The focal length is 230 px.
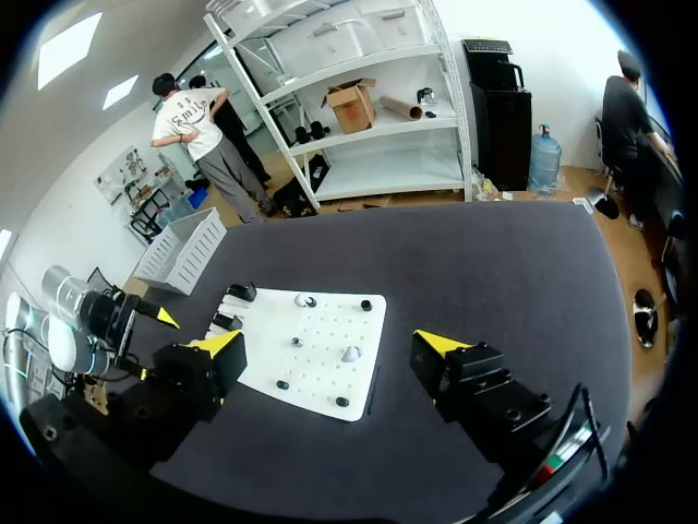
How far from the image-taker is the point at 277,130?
1.313 m

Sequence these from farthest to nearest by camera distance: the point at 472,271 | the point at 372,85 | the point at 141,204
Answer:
the point at 141,204 → the point at 372,85 → the point at 472,271

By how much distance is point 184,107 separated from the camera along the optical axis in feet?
3.677

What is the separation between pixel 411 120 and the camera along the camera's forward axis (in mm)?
1063

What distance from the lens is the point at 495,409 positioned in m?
0.042

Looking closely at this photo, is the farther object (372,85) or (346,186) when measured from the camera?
(346,186)

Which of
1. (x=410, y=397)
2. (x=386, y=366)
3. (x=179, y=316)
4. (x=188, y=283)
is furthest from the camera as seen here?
(x=188, y=283)

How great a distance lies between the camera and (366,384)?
0.222 metres

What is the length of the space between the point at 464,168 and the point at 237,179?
166.2 centimetres

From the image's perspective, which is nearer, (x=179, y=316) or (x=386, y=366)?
(x=386, y=366)

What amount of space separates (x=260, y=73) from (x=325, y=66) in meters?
2.081

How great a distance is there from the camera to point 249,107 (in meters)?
3.527

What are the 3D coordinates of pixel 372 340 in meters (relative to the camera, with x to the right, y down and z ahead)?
(0.043, 0.100, 0.256)

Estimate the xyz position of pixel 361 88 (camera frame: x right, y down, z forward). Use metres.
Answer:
(0.142, -0.906, 1.017)

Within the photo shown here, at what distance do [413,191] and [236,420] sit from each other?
162.6cm

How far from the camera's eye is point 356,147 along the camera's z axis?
5.976 feet

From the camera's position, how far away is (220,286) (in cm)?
44.1

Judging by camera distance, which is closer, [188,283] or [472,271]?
[472,271]

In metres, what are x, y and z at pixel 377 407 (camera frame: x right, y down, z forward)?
(0.045, 0.163, 0.205)

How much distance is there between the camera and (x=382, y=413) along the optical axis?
19.9 cm

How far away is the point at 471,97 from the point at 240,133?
7.361ft

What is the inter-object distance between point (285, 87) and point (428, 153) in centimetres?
114.0

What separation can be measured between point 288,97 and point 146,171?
2.785m
